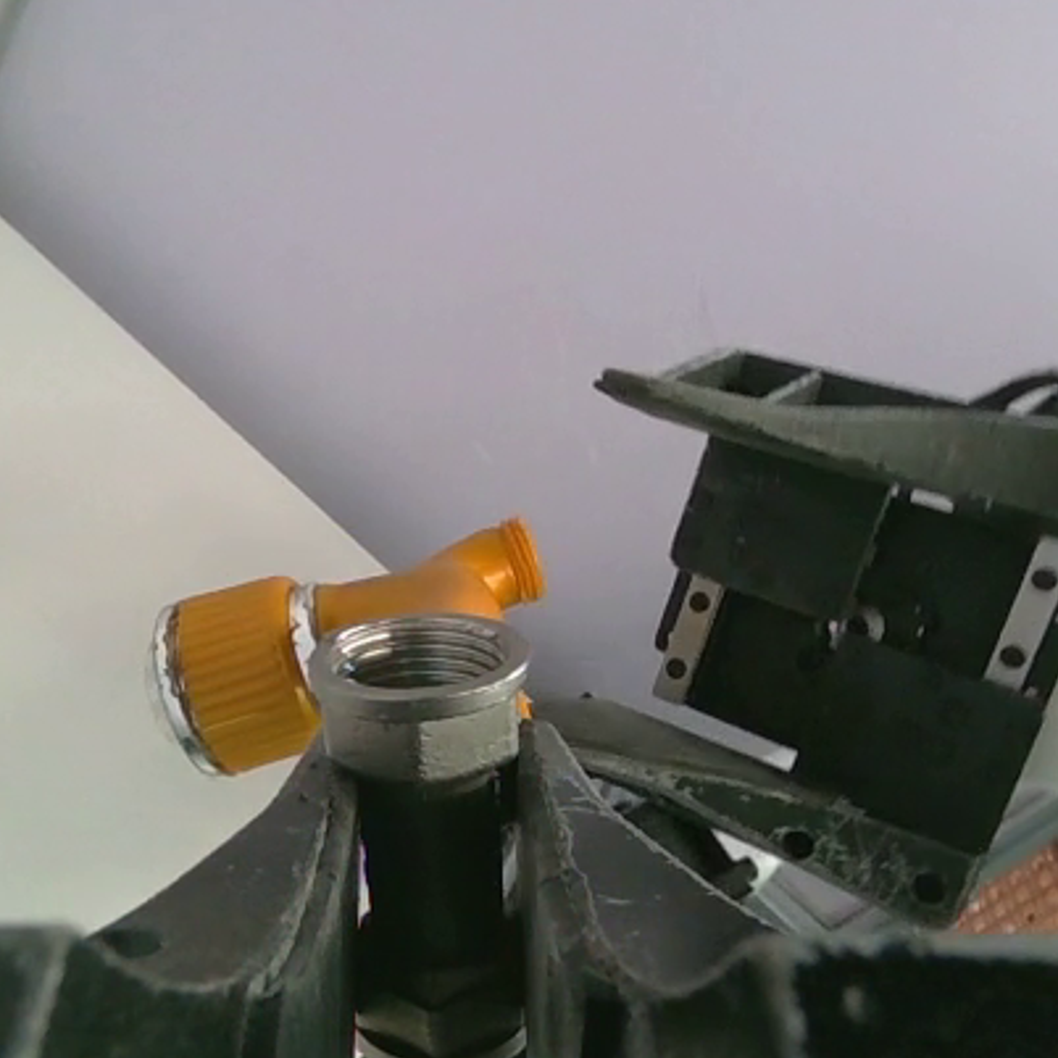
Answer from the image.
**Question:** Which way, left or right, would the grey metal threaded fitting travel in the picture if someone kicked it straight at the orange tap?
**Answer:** Left

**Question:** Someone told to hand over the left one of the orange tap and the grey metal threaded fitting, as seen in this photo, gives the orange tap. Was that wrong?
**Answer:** No

